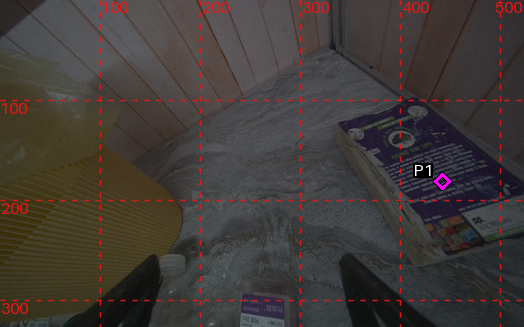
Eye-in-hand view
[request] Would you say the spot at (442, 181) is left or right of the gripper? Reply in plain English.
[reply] From what I can see, right.
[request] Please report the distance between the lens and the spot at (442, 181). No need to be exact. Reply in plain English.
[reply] That's 213 millimeters.
